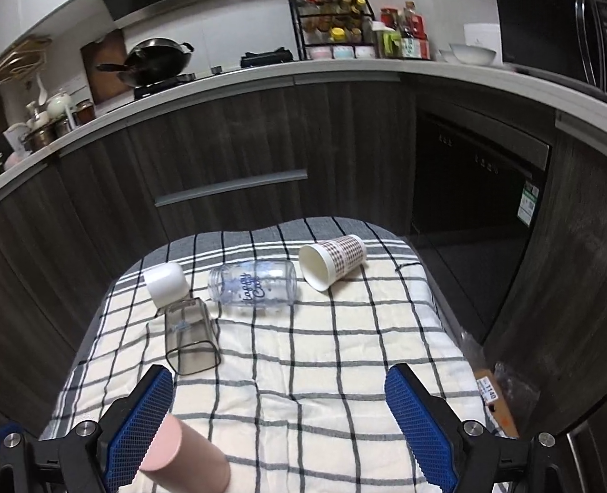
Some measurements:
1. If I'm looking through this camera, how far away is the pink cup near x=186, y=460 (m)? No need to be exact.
Approximately 0.17 meters.
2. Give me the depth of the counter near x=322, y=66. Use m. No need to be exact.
Approximately 0.82 meters.
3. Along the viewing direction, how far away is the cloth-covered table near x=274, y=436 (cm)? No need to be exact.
Approximately 27 centimeters.
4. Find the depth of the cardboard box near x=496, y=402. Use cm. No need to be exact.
Approximately 46 centimeters.
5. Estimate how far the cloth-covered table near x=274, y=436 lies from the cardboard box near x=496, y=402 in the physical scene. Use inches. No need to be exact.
Approximately 20 inches.
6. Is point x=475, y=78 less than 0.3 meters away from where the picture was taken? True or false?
False.
